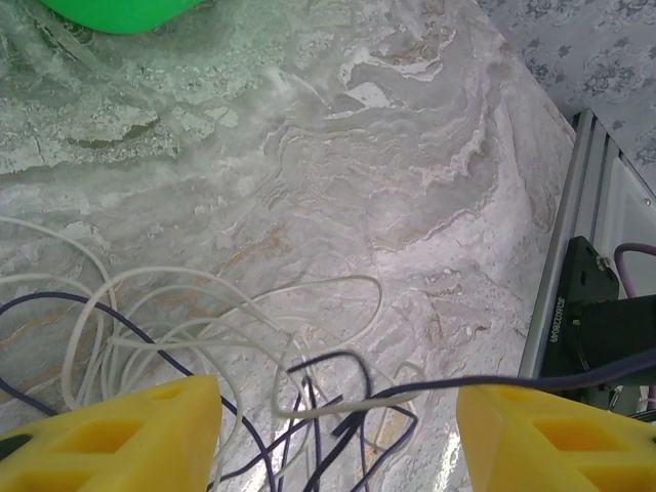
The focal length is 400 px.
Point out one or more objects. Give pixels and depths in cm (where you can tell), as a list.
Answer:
- marbled grey table covering (410, 174): 27.2 cm
- thin dark cable (344, 355)
- thin white cable (206, 320)

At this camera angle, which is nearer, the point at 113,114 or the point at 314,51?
the point at 113,114

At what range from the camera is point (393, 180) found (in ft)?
0.854

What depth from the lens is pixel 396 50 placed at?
11.90 inches

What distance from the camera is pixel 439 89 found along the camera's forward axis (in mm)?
319

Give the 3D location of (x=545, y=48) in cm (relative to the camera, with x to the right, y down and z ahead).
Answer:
(24.8, -23.1, 46.3)

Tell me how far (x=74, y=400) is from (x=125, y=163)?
0.314 feet

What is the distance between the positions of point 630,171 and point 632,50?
146 millimetres

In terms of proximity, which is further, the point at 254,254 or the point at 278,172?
the point at 278,172

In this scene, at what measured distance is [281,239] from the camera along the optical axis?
204 mm

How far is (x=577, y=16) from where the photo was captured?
1.407 feet

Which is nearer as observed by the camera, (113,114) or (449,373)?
(113,114)

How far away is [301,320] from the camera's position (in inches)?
7.79

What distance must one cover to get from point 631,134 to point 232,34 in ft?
1.626

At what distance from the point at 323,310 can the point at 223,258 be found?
0.057 m

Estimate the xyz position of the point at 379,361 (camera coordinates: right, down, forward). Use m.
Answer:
(0.025, 0.062, 0.216)

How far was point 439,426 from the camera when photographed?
0.739ft

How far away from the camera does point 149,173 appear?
0.177 m
